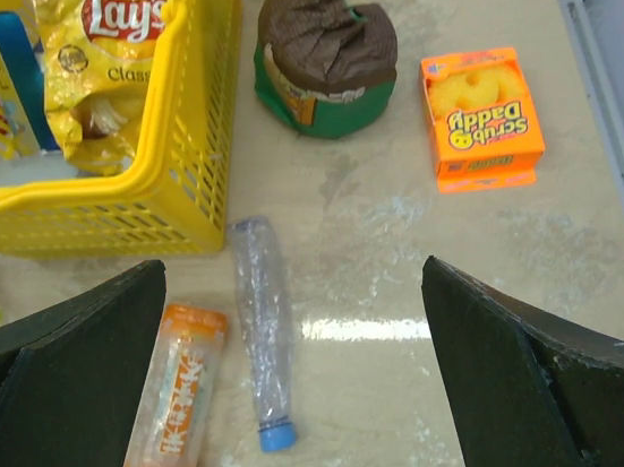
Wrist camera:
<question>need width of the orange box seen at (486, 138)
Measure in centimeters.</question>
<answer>Approx. 10.8 cm.</answer>
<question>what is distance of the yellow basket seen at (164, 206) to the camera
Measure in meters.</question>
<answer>Approx. 0.339 m.</answer>
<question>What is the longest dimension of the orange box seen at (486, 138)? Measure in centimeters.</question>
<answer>Approx. 15.5 cm.</answer>
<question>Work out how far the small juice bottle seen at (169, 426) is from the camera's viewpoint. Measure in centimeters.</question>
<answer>Approx. 38.6 cm.</answer>
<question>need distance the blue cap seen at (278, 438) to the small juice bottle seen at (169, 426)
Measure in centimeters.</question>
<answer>Approx. 9.6 cm.</answer>
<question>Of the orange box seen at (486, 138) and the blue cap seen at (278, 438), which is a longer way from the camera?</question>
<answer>The orange box.</answer>
